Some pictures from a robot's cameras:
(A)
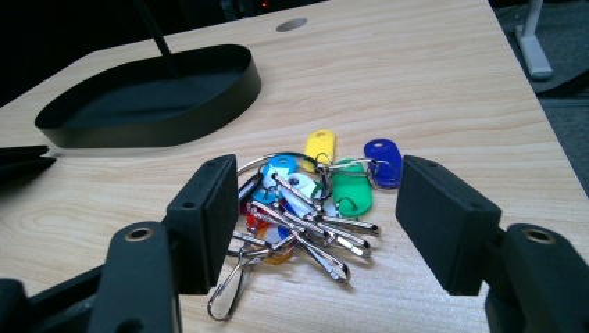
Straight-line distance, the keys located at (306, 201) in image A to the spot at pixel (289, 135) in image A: 9.2 centimeters.
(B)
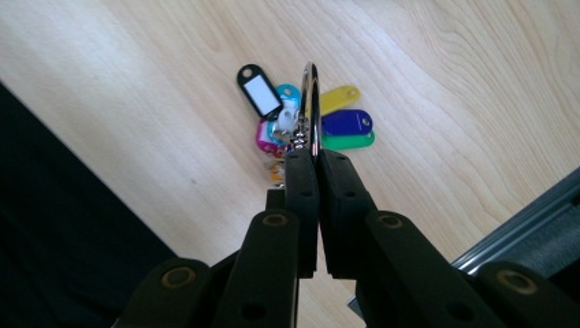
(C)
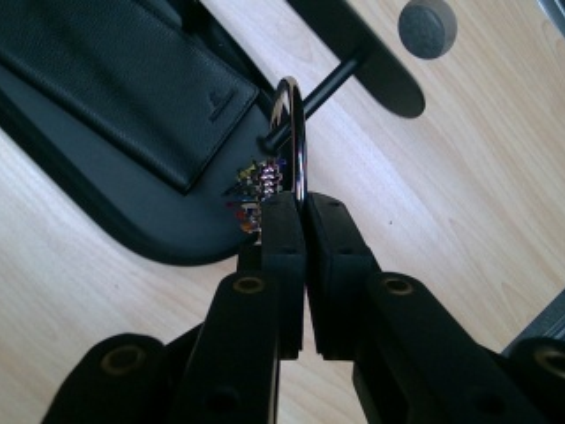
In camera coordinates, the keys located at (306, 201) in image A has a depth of 16.8 centimeters.
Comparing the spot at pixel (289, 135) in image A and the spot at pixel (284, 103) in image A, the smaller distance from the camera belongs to the spot at pixel (289, 135) in image A.
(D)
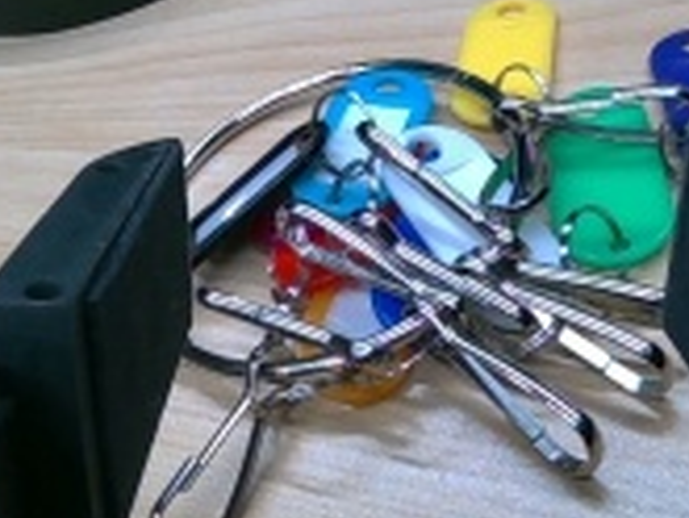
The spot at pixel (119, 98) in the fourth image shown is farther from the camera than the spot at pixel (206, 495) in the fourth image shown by 8.4 centimeters.
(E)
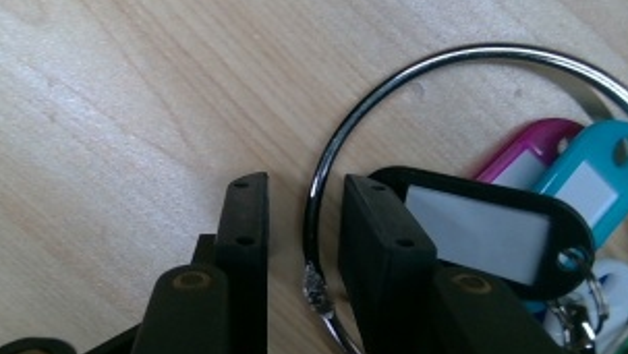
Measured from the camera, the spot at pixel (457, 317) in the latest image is 6.3 centimeters away.
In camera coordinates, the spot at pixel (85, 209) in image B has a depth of 23.5 centimeters.
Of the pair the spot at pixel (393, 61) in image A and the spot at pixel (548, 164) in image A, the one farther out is the spot at pixel (393, 61) in image A.
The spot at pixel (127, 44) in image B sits 21.3 centimeters from the camera.
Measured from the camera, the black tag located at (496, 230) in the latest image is 9.7 centimeters away.
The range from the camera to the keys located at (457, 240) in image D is 16.0 centimeters.
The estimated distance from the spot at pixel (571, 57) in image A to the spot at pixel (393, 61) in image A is 157.9 centimeters.
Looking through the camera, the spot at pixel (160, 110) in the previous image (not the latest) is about 23.1 centimeters away.
